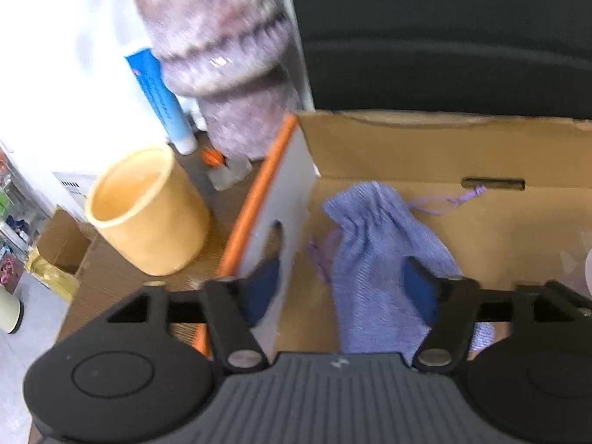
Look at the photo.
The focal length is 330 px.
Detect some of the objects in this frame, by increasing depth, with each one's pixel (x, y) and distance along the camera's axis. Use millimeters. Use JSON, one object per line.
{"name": "yellow cup", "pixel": [145, 205], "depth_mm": 204}
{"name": "blue drawstring pouch", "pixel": [378, 230], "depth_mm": 218}
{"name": "blue and white tube", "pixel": [147, 69], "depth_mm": 284}

